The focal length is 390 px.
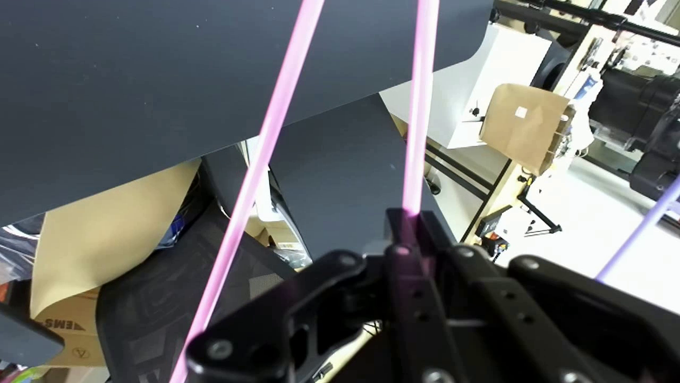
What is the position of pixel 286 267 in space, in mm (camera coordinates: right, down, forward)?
(-133, 178, 935)

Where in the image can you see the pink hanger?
(419, 112)

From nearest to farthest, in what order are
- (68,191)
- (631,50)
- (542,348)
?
(542,348), (68,191), (631,50)

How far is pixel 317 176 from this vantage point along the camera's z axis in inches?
39.75

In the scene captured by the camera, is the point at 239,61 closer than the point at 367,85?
Yes

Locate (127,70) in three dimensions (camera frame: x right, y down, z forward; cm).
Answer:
(-29.2, -16.7, 53.0)

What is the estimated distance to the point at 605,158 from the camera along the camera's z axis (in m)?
2.52

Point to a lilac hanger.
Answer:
(640, 230)

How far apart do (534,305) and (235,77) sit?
0.61m

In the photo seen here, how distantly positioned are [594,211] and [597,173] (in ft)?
0.99

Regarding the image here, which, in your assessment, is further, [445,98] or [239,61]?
[445,98]

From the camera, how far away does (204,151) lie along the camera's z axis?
0.67 meters

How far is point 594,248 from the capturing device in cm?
208.6

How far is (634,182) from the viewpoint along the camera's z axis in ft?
6.84

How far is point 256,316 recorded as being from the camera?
95 mm

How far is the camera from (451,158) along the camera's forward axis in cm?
225.7

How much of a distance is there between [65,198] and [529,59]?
159.7 centimetres

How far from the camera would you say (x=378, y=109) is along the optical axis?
1.14 m

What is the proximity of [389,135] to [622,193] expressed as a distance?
1821mm
